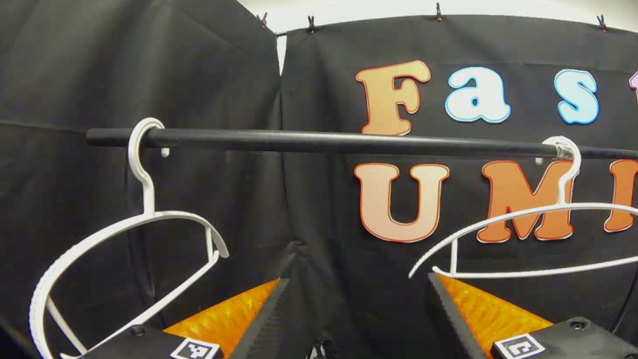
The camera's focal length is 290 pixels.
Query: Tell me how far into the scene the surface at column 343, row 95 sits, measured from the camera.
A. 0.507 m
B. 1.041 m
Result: B.
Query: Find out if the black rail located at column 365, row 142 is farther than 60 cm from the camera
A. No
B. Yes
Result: A.
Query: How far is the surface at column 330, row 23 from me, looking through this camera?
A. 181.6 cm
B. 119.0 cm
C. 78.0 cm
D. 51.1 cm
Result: B.
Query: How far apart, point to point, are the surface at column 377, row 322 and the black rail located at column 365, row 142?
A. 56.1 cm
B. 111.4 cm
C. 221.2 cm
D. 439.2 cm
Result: B.
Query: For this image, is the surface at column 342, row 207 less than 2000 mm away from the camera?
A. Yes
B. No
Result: A.
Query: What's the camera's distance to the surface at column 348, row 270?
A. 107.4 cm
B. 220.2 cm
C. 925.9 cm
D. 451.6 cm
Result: A.
